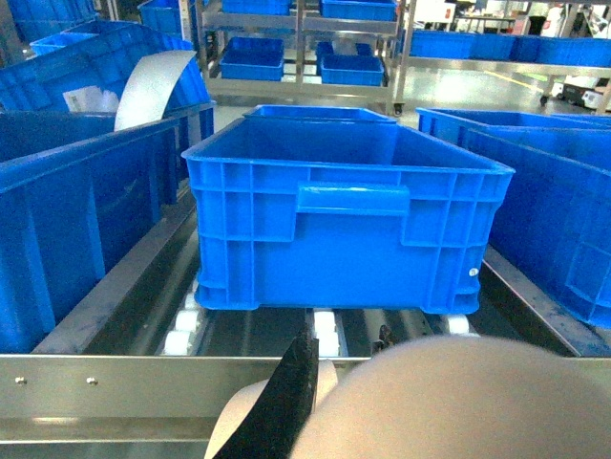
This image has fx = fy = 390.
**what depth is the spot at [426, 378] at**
About 0.063 m.

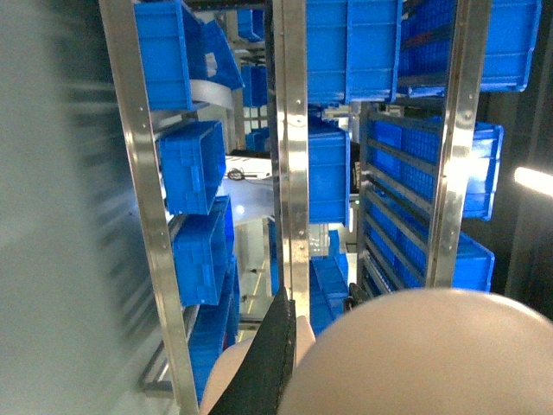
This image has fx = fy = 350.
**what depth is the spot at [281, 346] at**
About 0.083 m.

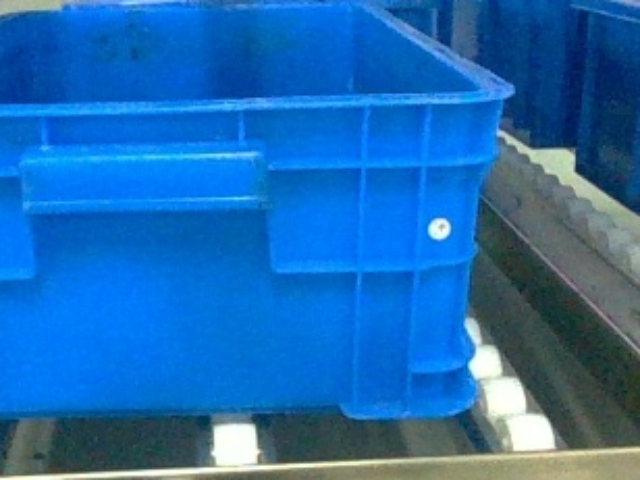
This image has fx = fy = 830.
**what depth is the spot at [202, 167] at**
About 0.339 m.

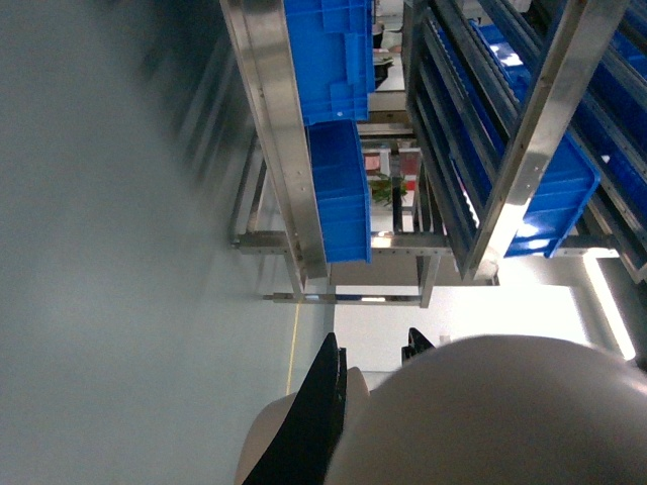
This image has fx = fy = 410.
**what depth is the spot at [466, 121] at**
About 1.186 m.

